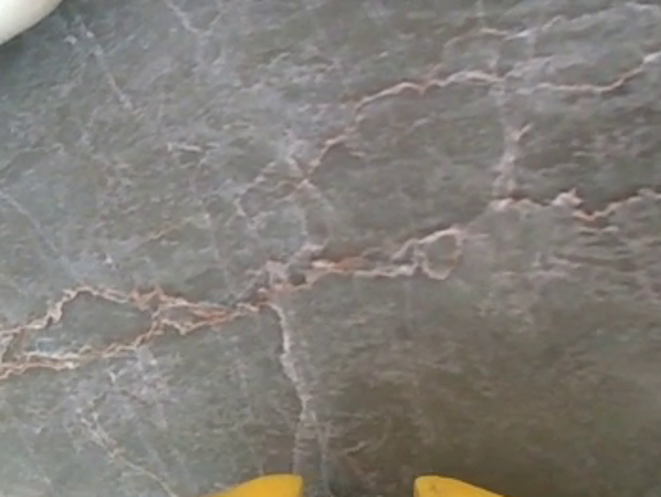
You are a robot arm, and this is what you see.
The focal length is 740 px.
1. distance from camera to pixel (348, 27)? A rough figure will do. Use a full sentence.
The range from the camera to pixel (348, 27) is 0.09 m.
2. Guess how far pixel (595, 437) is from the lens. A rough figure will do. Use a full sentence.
The depth of pixel (595, 437) is 0.09 m.
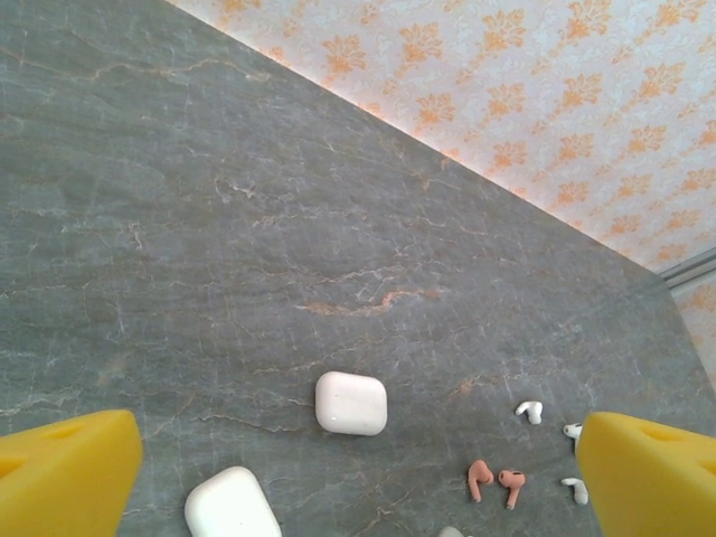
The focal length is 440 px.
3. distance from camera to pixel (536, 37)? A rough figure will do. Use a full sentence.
The range from the camera to pixel (536, 37) is 0.52 m.
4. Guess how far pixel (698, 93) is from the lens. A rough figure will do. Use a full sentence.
The depth of pixel (698, 93) is 0.57 m.
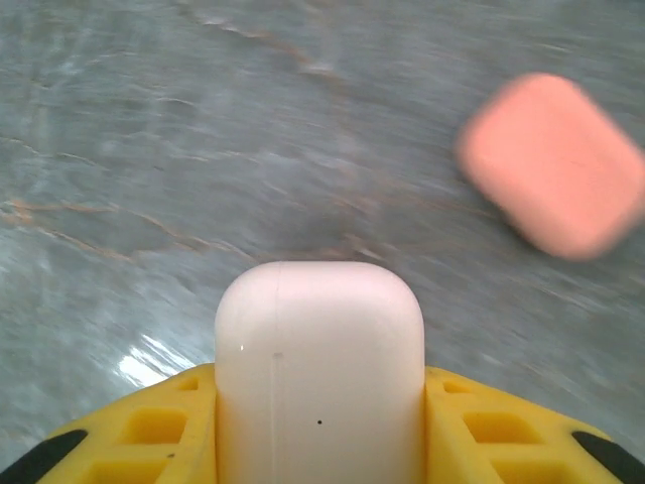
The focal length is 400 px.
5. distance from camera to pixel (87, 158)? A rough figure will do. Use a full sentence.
The range from the camera to pixel (87, 158) is 0.14 m.
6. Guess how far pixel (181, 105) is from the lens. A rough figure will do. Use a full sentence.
The depth of pixel (181, 105) is 0.15 m.
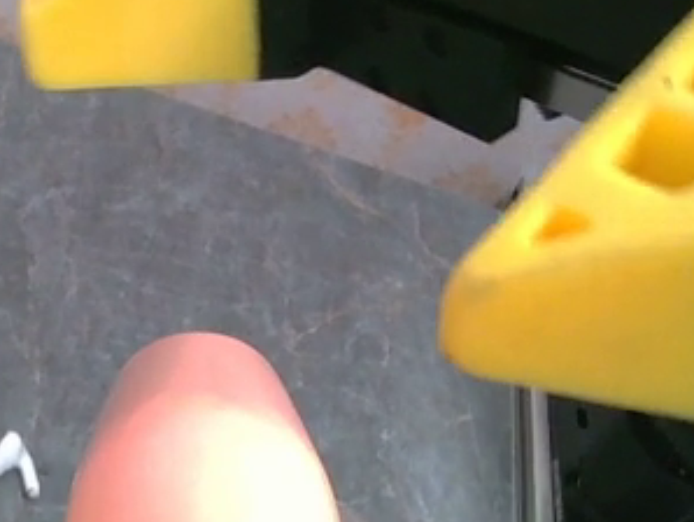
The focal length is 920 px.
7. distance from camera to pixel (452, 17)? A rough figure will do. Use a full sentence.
The range from the camera to pixel (452, 17) is 0.19 m.
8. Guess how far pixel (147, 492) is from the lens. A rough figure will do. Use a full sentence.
The depth of pixel (147, 492) is 0.06 m.
